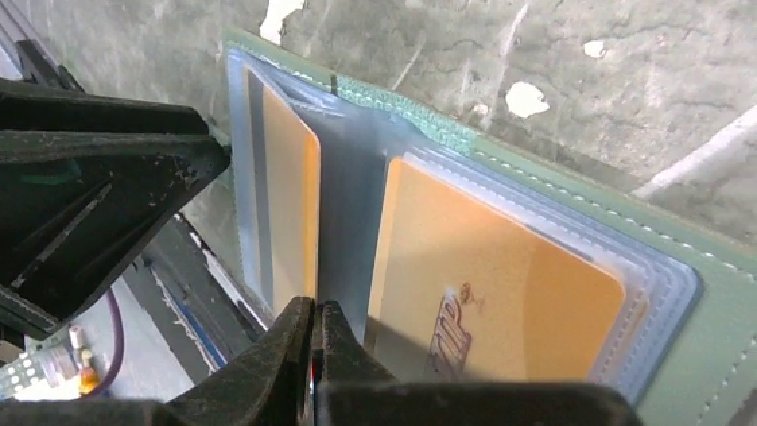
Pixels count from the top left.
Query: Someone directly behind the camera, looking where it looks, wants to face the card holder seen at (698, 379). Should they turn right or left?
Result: right
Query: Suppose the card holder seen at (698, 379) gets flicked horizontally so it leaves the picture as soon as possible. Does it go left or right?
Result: right
